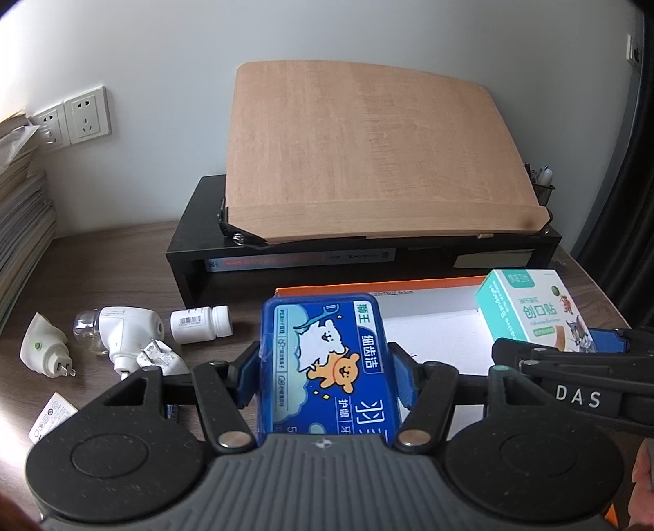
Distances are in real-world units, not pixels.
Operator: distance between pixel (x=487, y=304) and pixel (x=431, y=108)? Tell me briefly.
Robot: Somewhere around 0.288m.
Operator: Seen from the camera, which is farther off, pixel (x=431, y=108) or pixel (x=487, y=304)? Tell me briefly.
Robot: Looks like pixel (x=431, y=108).
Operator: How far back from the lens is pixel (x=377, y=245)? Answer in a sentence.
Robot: The depth is 0.285m.
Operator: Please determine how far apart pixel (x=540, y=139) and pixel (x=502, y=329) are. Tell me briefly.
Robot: Just about 0.520m.
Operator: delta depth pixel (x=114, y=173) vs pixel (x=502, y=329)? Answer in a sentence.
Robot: Pixel (x=114, y=173) is farther by 0.218m.
